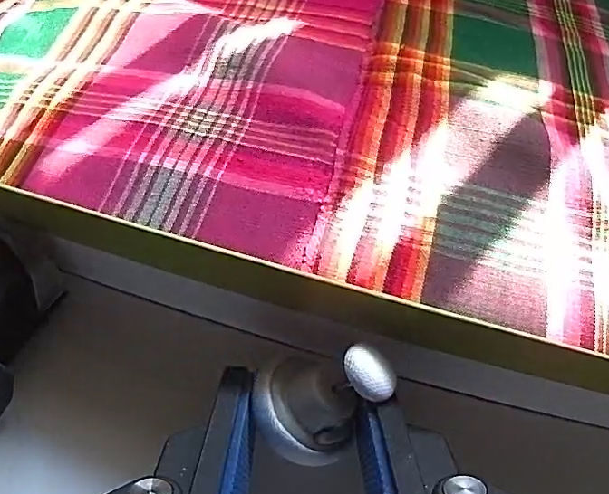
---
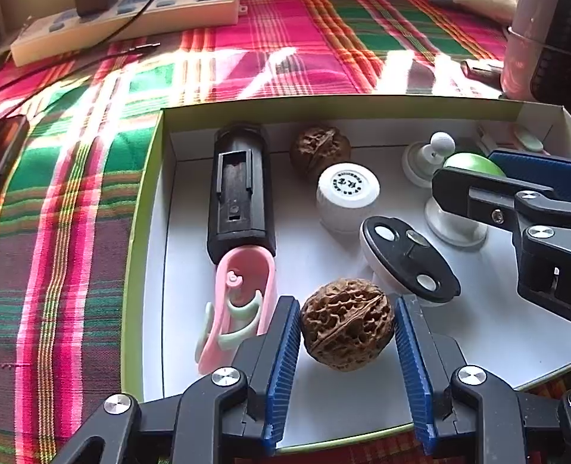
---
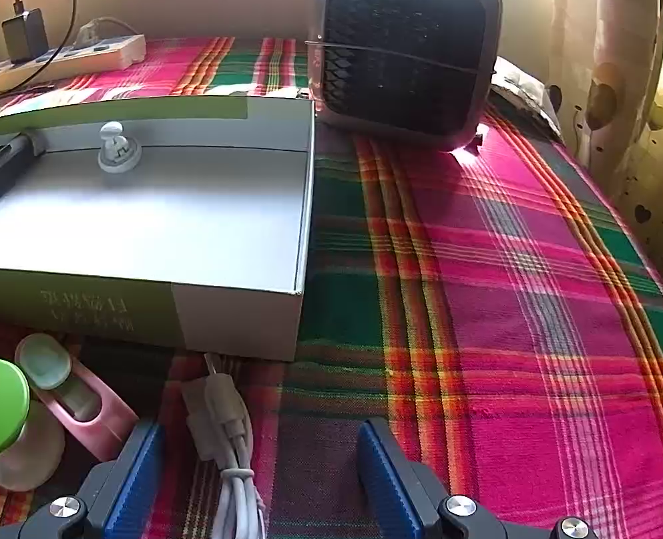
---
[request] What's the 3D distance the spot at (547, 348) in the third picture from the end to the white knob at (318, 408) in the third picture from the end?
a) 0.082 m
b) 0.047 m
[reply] b
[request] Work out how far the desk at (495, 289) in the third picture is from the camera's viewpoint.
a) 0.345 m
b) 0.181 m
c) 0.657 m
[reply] b
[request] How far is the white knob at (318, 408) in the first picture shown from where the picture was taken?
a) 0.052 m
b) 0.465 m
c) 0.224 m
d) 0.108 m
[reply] d
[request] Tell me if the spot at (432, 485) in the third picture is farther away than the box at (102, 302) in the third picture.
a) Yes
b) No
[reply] b
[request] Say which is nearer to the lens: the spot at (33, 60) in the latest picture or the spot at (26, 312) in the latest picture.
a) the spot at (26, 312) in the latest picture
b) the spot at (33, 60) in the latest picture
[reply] a
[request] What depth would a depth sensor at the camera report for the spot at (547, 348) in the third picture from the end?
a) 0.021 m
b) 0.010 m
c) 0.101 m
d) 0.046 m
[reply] c
